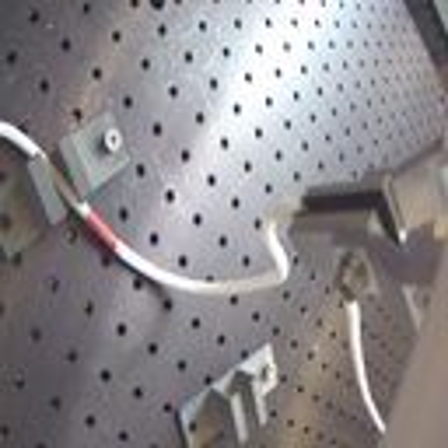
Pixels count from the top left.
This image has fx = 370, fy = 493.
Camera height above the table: 8.7 inches
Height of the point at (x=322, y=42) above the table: 0.0 inches
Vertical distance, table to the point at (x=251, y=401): 0.9 inches
